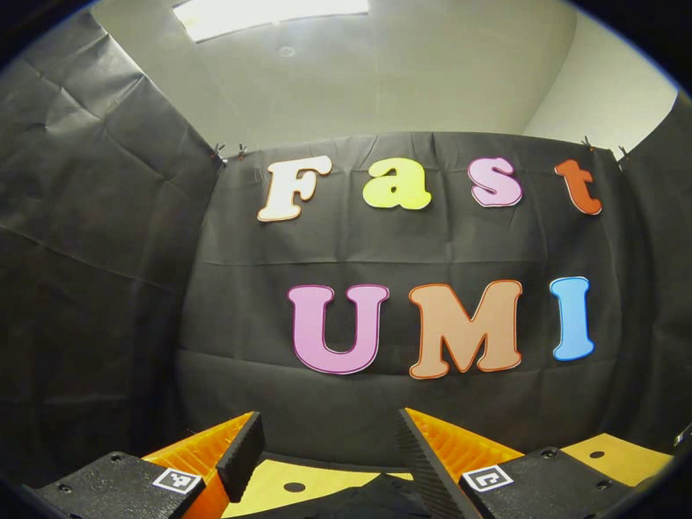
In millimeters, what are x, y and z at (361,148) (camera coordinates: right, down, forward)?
(67, -500, 1024)

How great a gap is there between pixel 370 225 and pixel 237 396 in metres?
0.745

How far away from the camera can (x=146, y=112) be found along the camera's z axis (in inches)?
23.92

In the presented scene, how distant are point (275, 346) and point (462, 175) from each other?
2.884 feet

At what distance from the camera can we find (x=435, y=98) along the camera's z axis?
180.0 centimetres

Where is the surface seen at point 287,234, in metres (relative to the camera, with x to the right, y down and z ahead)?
(-0.198, -0.099, 0.938)

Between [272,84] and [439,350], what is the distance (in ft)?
7.645

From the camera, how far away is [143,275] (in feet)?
2.260

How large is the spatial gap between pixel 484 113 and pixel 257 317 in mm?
2366

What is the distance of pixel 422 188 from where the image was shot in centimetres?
87.9

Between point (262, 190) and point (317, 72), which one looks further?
point (317, 72)

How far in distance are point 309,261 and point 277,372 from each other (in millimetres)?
401

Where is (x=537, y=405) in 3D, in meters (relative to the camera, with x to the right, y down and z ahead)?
(0.565, 0.456, 0.557)

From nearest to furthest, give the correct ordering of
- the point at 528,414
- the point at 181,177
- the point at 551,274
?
the point at 528,414, the point at 551,274, the point at 181,177

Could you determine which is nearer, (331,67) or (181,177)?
(181,177)

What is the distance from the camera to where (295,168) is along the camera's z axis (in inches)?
42.09

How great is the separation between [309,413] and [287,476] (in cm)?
22.8

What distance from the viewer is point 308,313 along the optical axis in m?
0.803

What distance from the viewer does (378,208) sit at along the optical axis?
0.894 meters

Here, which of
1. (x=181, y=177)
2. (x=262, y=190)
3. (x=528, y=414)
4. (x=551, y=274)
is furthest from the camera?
(x=262, y=190)

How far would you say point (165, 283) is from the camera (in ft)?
2.630

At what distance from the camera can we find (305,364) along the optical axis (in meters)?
0.740

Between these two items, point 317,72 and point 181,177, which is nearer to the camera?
point 181,177
